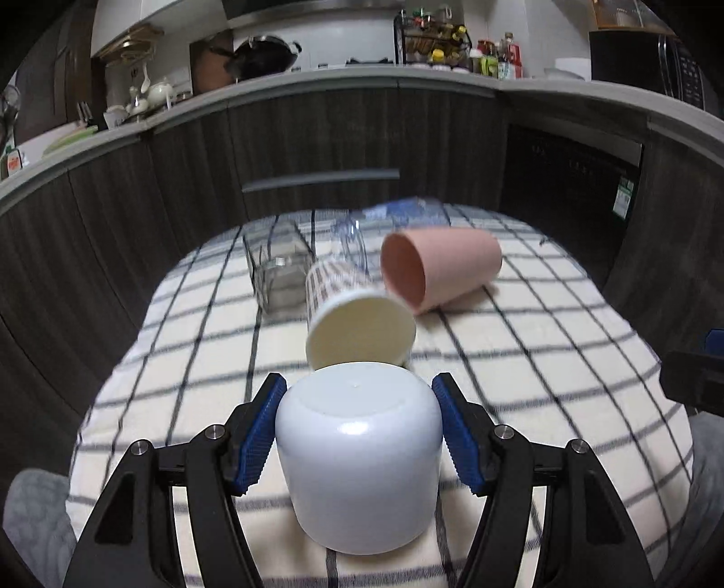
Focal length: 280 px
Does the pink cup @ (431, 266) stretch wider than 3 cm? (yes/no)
Yes

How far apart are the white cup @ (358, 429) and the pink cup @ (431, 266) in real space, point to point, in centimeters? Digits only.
15

